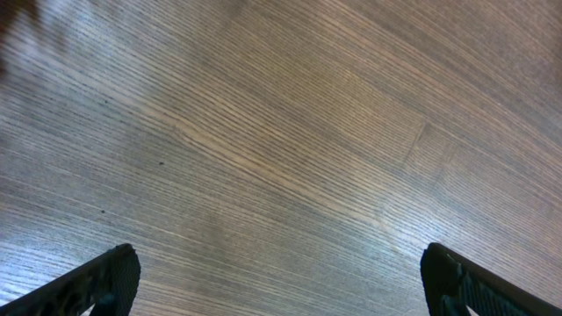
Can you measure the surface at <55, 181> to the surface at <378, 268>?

About 9.2 inches apart.

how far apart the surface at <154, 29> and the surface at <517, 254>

They're about 14.0 inches apart.

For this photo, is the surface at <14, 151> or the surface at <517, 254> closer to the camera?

The surface at <14, 151> is the nearer one.

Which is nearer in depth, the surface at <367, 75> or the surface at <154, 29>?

That's the surface at <154, 29>.

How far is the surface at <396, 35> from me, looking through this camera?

It's 8.5 inches away.

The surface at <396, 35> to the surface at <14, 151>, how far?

About 10.3 inches.

